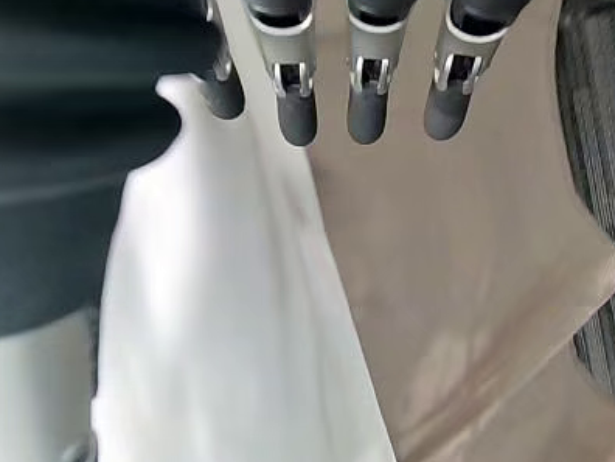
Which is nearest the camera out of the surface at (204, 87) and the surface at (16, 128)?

surface at (16, 128)

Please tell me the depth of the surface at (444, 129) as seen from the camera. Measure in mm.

158

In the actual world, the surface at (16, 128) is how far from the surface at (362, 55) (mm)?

109

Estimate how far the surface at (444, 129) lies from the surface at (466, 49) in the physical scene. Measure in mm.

40

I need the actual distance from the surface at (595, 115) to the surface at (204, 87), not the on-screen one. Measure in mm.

575

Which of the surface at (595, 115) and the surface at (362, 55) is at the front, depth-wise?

surface at (362, 55)

